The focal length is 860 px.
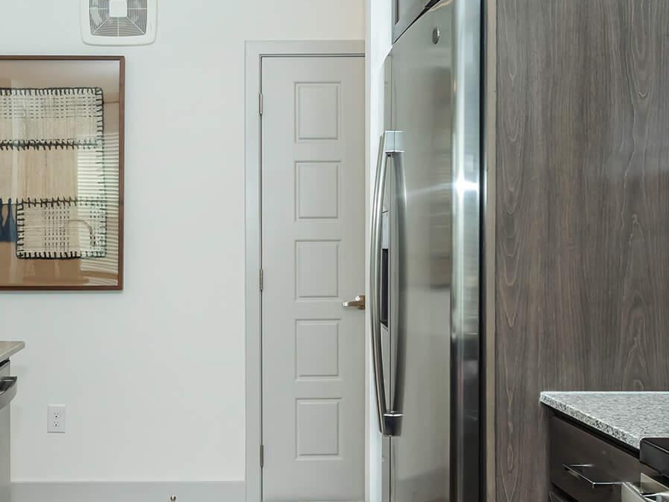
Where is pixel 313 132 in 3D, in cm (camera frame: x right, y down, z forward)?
(-11, -54, 400)

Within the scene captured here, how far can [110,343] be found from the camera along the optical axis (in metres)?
3.85

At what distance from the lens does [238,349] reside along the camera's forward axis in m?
3.90

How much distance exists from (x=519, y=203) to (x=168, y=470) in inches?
102

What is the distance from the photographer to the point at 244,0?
3.96 m

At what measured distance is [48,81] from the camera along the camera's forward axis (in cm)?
382

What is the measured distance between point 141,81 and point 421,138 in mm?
2193

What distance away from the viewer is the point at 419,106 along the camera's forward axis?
6.83 feet

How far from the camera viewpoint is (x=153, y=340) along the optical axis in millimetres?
3875

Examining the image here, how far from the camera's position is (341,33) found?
4004mm

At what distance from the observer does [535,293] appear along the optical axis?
1.81m

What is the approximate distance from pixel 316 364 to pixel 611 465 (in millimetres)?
2530

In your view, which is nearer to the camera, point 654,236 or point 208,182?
point 654,236

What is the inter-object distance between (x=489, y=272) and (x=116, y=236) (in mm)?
2424

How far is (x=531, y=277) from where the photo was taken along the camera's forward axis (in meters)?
1.81

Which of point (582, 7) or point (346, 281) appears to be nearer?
point (582, 7)

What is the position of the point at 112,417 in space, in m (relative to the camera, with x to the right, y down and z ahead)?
(-1.03, 0.77, 3.84)

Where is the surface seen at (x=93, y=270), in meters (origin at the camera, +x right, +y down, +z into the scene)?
(-1.11, 0.09, 3.82)

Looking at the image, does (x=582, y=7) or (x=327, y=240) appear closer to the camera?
(x=582, y=7)

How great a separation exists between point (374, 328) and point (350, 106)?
188cm

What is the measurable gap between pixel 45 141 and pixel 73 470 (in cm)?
150
